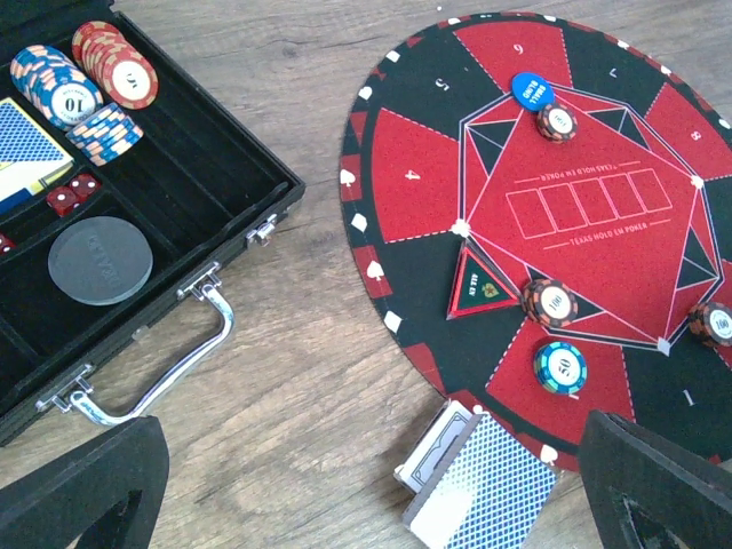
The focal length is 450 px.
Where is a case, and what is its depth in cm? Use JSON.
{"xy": [199, 185], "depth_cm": 32.4}
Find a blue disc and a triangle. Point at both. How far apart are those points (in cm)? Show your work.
Blue disc: pixel (532, 90), depth ≈ 45.4 cm
Triangle: pixel (482, 291), depth ≈ 36.0 cm
Difference in the image plane ≈ 21.5 cm
Depth difference = 45.4 - 36.0 = 9.4 cm
Straight-line distance = √(difference in the image plane² + depth difference²) = √(21.5² + 9.4²) = 23.5 cm
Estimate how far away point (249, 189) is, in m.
0.34
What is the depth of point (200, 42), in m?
0.39
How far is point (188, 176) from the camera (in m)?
0.32
